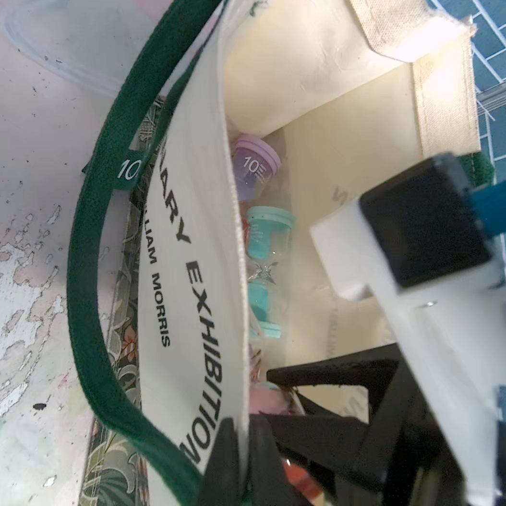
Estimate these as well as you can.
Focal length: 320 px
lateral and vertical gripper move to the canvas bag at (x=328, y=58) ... right 4.9 centimetres / up 8.5 centimetres
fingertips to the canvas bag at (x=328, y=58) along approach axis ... 15.9 centimetres
